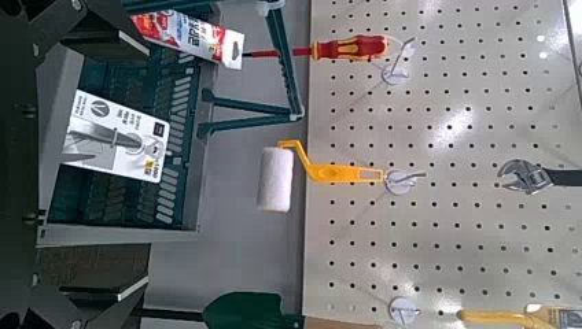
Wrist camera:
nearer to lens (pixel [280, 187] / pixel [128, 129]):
Pixel [128, 129].
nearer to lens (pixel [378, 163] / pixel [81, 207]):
Pixel [81, 207].
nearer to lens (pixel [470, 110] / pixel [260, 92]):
Pixel [470, 110].
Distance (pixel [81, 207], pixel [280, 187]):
24.4 centimeters.
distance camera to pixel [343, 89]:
47.6 centimeters.
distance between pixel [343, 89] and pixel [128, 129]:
31.6 centimeters.
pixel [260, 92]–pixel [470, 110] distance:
33.8 centimeters.
